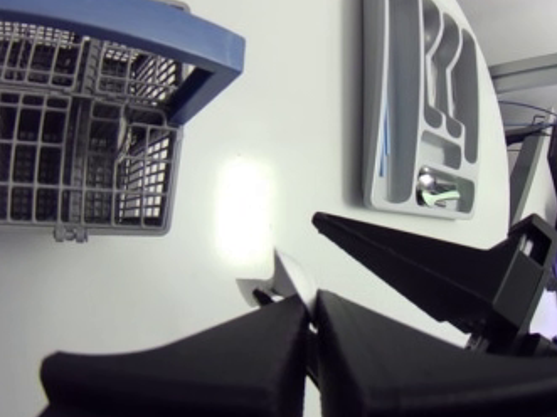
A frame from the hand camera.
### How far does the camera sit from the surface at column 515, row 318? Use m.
0.123

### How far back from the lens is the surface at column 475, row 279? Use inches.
4.9

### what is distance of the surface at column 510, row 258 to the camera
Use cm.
12.5

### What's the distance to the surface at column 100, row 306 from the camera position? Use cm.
29.4

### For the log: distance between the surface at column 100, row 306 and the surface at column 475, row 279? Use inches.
11.3

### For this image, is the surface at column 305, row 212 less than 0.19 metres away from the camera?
No.

